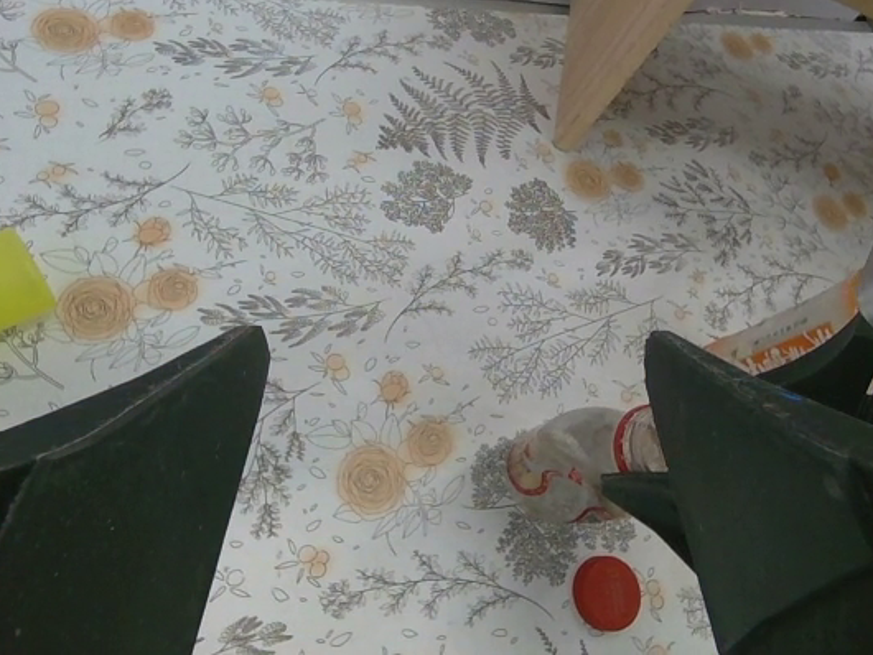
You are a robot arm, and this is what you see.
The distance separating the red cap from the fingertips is 0.29 meters.
